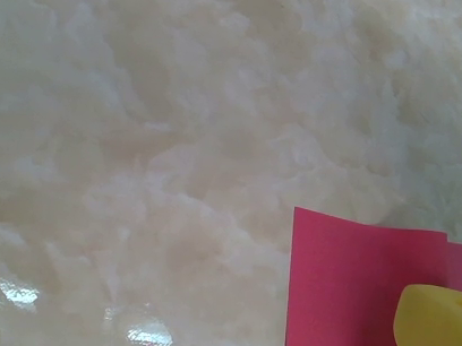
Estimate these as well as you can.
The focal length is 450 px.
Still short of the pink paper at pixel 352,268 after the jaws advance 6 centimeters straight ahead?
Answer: Yep.
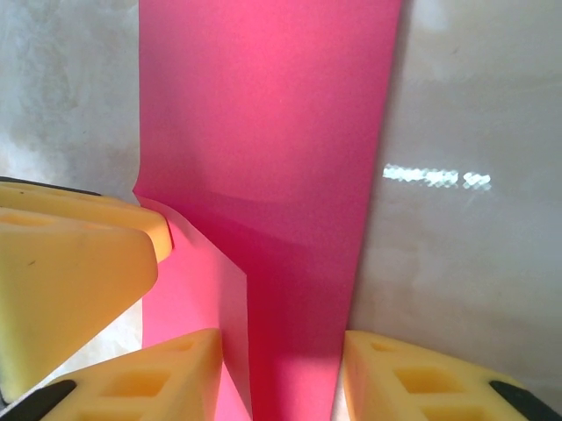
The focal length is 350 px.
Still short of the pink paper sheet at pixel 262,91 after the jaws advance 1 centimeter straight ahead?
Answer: Yep.
